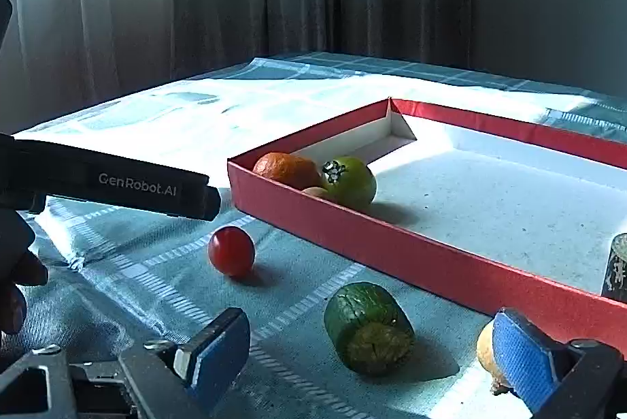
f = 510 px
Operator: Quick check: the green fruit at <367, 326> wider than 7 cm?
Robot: no
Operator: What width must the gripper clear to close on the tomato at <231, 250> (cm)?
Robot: Roughly 2.8 cm.
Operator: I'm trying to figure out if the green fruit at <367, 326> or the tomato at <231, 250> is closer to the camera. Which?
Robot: The green fruit is closer.
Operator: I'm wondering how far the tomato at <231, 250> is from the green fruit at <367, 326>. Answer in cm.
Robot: About 9.9 cm apart.
